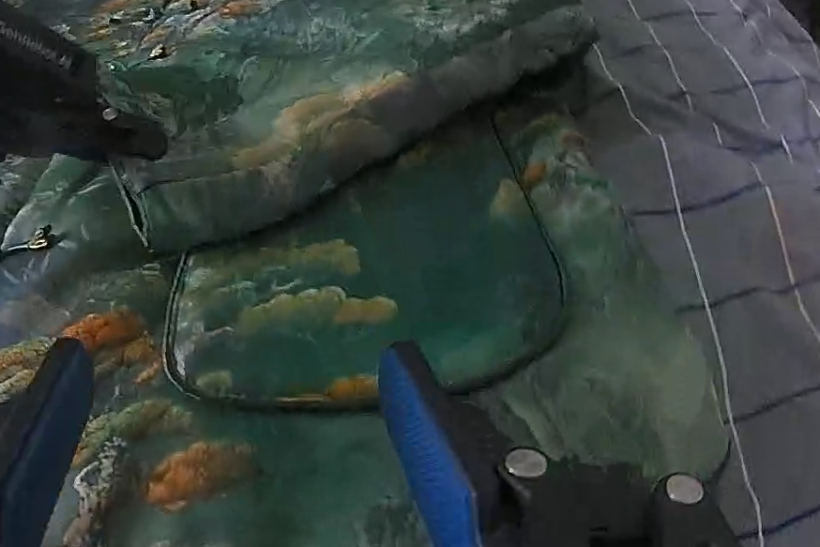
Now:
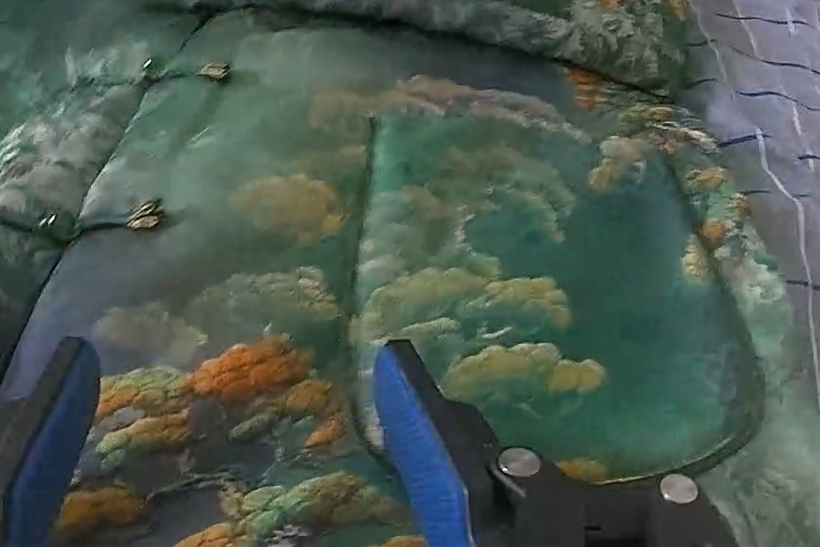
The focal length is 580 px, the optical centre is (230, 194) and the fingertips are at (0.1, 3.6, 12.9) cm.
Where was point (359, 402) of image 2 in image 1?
[172, 348]
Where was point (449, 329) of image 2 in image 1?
[246, 289]
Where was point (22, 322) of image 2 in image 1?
out of view
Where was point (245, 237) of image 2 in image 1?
[111, 246]
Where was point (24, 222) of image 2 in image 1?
out of view
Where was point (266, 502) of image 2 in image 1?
[103, 424]
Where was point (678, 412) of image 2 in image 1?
[471, 328]
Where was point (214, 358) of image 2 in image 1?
[72, 325]
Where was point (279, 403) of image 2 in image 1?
[117, 355]
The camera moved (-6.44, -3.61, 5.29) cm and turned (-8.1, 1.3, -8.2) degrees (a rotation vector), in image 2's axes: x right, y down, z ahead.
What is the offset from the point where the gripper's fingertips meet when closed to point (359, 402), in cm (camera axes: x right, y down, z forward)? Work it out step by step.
Match in image 1: (172, 348)
Lens distortion: small
Without the rotation = (172, 348) rotated by (8.1, -1.3, 8.2) degrees = (145, 253)
Parallax in x = 145 - 359 = -214 px
Pixels from centre = 145 - 230 = -85 px
Depth = (focal length × move right - pixels from centre × move ahead) / parallax = (580 × (-6.44) - (-85) × 5.29) / (-214) = (-3735.2 - (-449.65)) / (-214) = -3285.55 / (-214) = 15.4 cm
Right of the camera ≈ 3.7 cm
Down from the camera ≈ 5.9 cm
From the fingertips = (right, down, depth) - fingertips = (3.7, 5.9, 15.4) - (0.1, 3.6, 12.9) = (3.6, 2.3, 2.5) cm
Between the fingers? no
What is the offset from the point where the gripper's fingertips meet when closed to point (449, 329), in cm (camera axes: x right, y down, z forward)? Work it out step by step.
Match in image 1: (246, 289)
Lens distortion: too large to triangulate
Depth ≈ 15.9 cm
Right of the camera ≈ 6.5 cm
Down from the camera ≈ 4.0 cm
From the fingertips = (right, down, depth) - fingertips = (6.5, 4.0, 15.9) - (0.1, 3.6, 12.9) = (6.4, 0.4, 3.0) cm
Between the fingers? no
